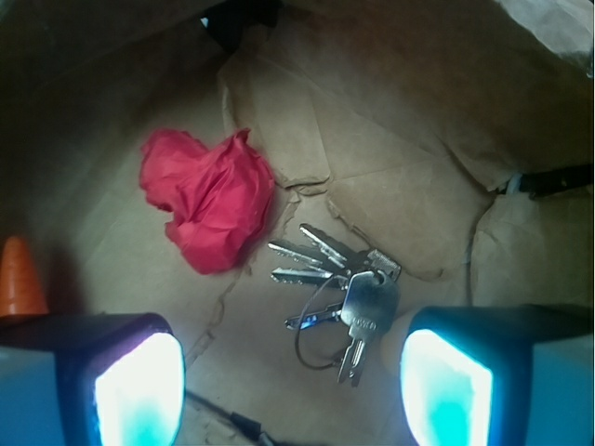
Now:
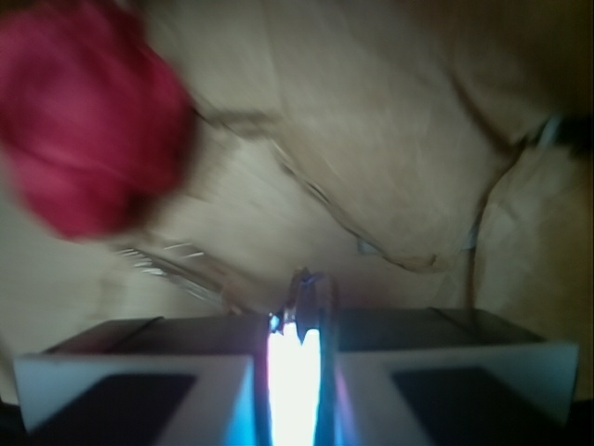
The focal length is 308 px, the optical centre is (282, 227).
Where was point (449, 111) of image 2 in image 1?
[445, 166]
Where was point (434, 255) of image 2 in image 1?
[441, 269]
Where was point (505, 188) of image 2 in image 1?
[487, 220]
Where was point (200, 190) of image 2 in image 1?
[281, 235]
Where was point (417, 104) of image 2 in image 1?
[423, 164]
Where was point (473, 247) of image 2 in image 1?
[469, 262]
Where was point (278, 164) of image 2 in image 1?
[330, 213]
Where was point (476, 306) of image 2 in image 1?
[474, 303]
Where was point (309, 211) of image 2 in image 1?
[354, 244]
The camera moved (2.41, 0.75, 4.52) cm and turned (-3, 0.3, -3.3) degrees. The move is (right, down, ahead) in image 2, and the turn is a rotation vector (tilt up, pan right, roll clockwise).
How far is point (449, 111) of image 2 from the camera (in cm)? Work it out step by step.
Match in image 1: (445, 166)
Lens distortion: small
With the camera's turn undone = (445, 166) rotated by (3, -0.3, 3.3) degrees = (448, 159)
Disparity in y = 159 - 111 = 48 px
Pixels from centre = 159 - 227 = -68 px
Depth = (focal length * move down - pixels from centre * move ahead) / disparity = (308 * 0.75 - (-68) * 4.52) / 48 = (231 - (-307.36)) / 48 = 538.36 / 48 = 11.2 cm
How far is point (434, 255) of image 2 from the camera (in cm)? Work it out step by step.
Match in image 1: (441, 269)
Lens distortion: small
With the camera's turn undone = (441, 269) rotated by (3, -0.3, 3.3) degrees = (436, 262)
Disparity in y = 262 - 255 = 7 px, too small to triangulate
Estimated depth ~ 10.3 cm
